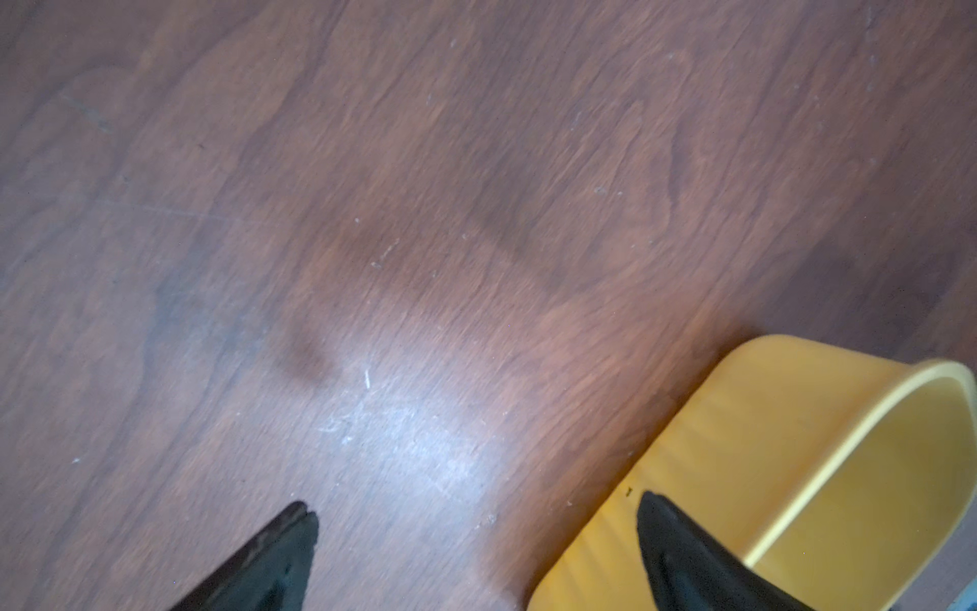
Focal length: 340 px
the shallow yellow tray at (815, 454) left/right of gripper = right
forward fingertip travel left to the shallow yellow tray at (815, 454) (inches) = 1
